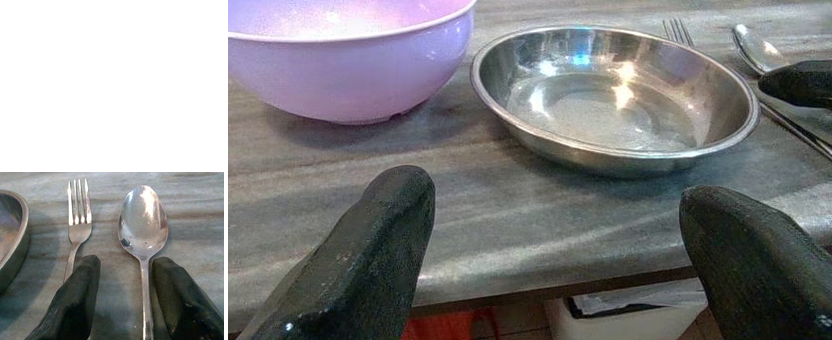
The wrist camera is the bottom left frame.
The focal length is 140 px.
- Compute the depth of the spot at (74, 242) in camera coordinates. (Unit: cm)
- Approximately 11.8 centimetres.
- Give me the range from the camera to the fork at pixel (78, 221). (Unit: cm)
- 13.3 centimetres or so.
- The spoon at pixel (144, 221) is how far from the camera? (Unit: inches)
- The depth is 4.6 inches.
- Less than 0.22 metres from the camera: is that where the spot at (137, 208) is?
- yes
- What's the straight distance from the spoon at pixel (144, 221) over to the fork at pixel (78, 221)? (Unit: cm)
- I get 6.0 centimetres.
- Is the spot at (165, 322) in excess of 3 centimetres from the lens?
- yes
